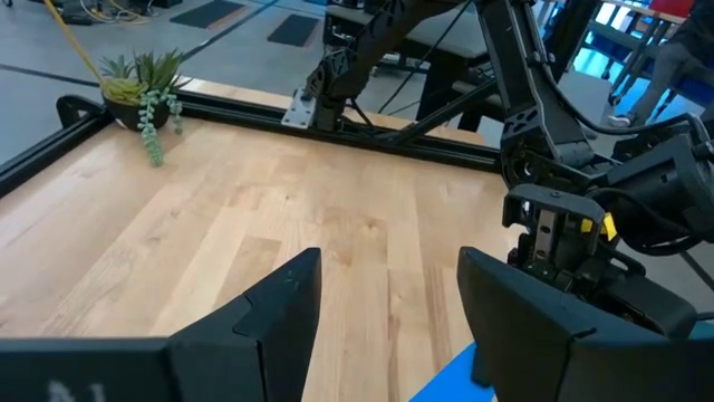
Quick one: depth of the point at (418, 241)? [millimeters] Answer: The depth of the point at (418, 241) is 515 mm.
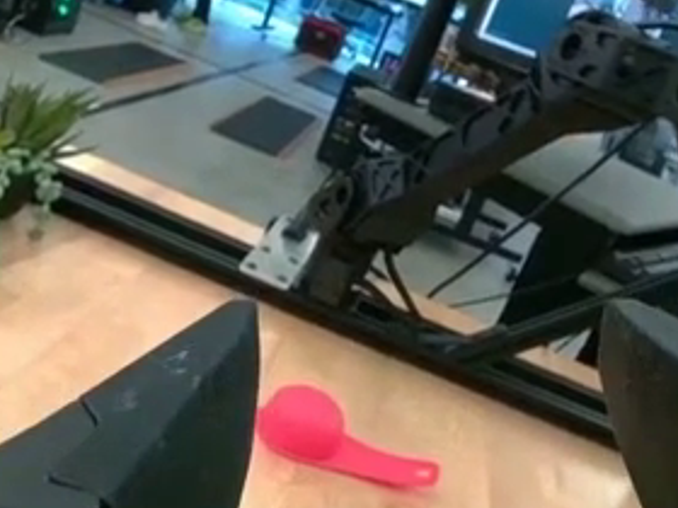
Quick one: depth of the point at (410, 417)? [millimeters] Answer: The depth of the point at (410, 417) is 644 mm.
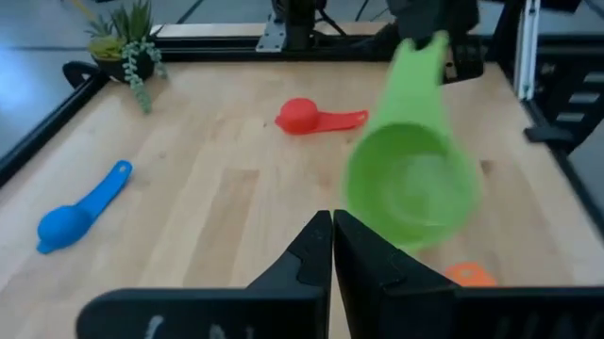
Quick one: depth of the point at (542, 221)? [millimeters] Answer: The depth of the point at (542, 221) is 326 mm.
